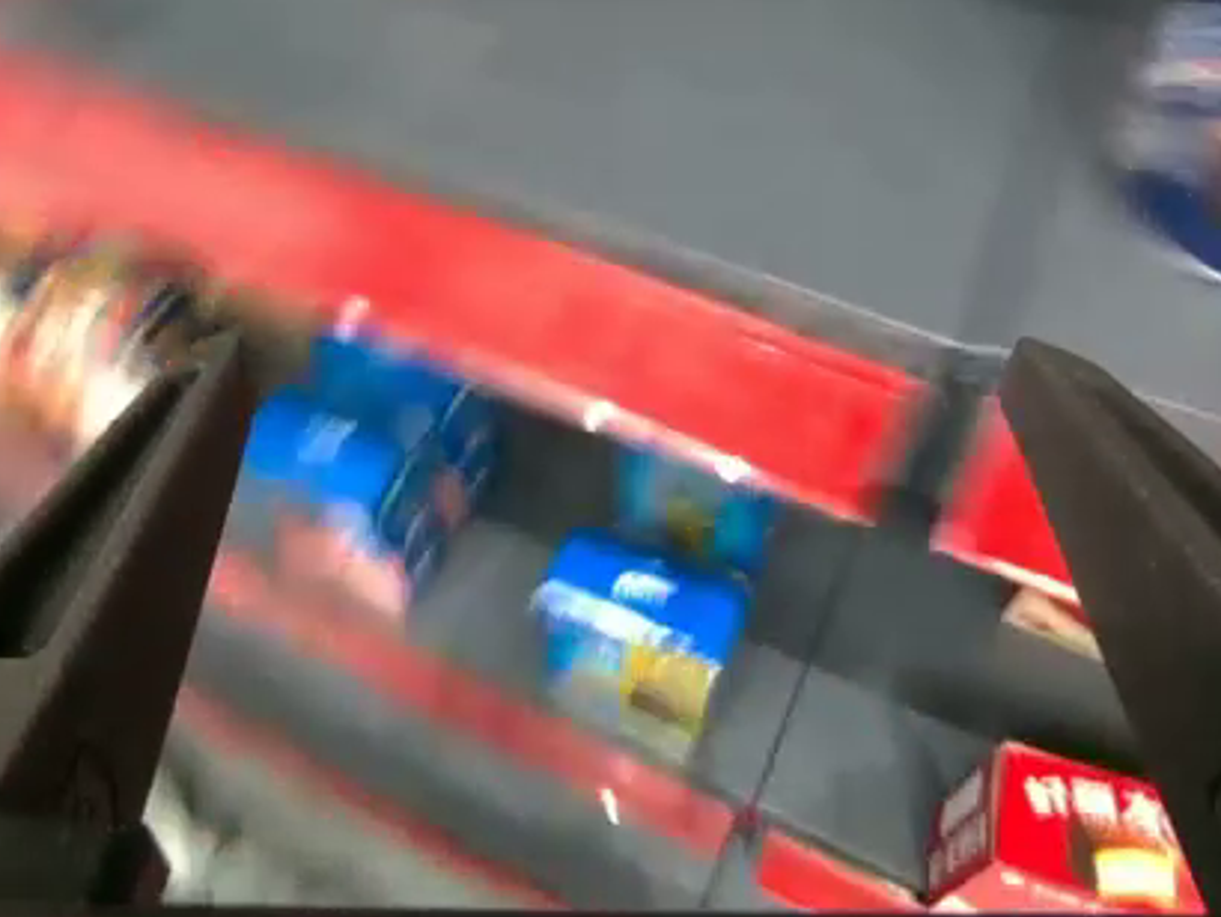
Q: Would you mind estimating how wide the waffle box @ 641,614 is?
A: 9.4 cm
